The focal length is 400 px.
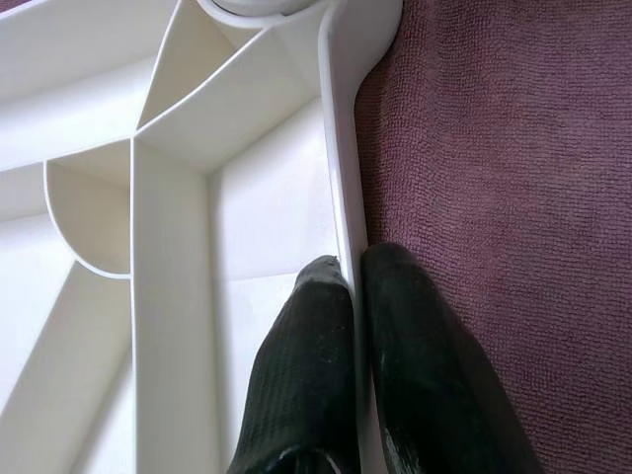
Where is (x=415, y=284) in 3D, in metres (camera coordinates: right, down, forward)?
(0.017, 0.009, 0.073)

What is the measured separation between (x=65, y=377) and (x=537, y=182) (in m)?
0.164

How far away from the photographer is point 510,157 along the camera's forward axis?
10.1cm

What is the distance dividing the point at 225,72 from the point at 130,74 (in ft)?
0.247

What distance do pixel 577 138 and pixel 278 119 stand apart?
3.25 inches

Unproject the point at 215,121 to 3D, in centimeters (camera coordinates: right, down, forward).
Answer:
(-3.2, -3.3, 12.3)

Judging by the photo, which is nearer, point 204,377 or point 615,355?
point 615,355

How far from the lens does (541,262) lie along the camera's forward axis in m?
0.094

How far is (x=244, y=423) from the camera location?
5.8 cm

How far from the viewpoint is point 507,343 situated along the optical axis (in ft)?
0.308

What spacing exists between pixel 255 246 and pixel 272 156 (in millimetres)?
30

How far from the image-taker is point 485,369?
61 mm

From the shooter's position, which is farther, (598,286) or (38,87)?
(38,87)

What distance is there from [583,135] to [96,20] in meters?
0.151

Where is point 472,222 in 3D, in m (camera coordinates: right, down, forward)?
(0.038, -0.002, 0.101)

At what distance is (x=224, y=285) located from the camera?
13.5 centimetres

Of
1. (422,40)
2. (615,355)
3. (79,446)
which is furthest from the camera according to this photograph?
(79,446)

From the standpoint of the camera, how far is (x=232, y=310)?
0.430 feet

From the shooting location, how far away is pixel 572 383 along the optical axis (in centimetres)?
8.8

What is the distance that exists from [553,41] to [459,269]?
0.060 meters

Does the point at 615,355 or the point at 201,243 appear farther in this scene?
the point at 201,243

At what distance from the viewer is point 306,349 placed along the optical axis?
2.45 inches

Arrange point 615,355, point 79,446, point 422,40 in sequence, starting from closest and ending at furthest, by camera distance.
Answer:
point 615,355
point 422,40
point 79,446
